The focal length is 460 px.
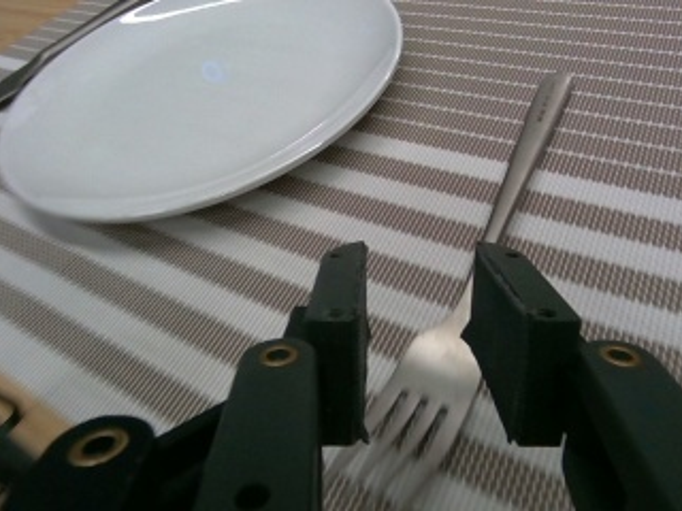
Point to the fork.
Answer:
(506, 201)

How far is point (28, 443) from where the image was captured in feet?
0.497

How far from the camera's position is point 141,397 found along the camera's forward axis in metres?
0.151

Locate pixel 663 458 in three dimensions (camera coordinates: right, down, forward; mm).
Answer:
(35, 22, 47)

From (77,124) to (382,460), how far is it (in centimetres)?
22.9

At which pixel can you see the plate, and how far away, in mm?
[195,96], 245 mm

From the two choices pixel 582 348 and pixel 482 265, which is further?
pixel 482 265

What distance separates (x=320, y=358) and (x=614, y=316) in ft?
0.322

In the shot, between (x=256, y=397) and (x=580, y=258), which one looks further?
(x=580, y=258)

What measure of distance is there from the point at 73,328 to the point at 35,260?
0.048m

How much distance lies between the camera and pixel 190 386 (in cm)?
14.9

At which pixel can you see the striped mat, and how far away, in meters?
(621, 128), 0.170 meters

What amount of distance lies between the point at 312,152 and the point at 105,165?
4.28 inches

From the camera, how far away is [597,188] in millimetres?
156

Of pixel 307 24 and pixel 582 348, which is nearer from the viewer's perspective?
pixel 582 348

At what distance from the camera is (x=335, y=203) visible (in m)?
0.181

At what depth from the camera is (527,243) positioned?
14.9 centimetres

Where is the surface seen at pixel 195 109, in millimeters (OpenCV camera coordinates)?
(-72, -73, 238)

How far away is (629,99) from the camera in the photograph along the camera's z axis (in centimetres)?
17.8

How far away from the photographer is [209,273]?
175mm
